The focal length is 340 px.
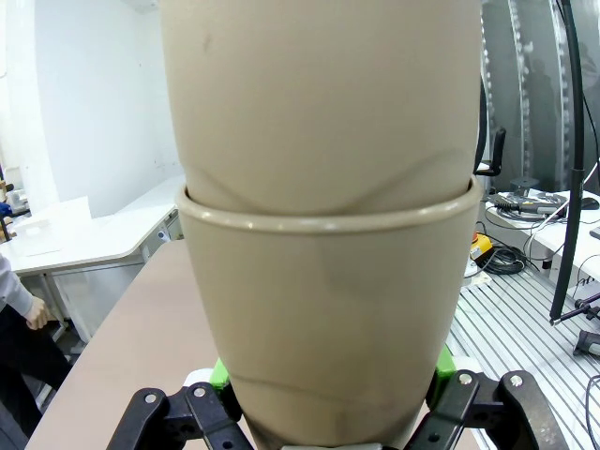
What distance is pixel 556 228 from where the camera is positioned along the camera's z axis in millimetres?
837

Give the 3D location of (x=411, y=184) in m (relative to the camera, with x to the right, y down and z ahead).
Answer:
(0.020, -0.009, 0.060)

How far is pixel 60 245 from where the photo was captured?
1.189 meters

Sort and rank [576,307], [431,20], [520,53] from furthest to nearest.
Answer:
[520,53] → [576,307] → [431,20]

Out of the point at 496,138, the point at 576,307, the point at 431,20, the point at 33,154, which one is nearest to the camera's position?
the point at 431,20

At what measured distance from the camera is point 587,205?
91.4 centimetres

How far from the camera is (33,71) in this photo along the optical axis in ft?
4.294

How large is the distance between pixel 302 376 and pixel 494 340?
0.710m

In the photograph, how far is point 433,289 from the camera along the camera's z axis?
0.071 m

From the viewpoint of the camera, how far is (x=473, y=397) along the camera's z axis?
81 mm

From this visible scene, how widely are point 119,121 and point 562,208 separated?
2.916m

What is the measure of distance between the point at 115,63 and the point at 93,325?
2.105m

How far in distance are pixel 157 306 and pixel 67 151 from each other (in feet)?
5.371

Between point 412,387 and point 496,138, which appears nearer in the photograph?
point 412,387

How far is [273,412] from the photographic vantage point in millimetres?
87

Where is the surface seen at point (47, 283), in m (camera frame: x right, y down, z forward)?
(-1.934, 0.396, 2.072)

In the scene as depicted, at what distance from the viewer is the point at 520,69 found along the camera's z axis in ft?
9.678

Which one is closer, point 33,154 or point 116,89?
point 33,154

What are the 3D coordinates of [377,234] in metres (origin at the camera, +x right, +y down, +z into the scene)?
(0.014, 0.001, 0.060)

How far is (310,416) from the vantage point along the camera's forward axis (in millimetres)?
83

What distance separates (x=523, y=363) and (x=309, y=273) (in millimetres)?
692

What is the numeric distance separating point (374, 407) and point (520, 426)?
43 mm

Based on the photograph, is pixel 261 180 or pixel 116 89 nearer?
pixel 261 180
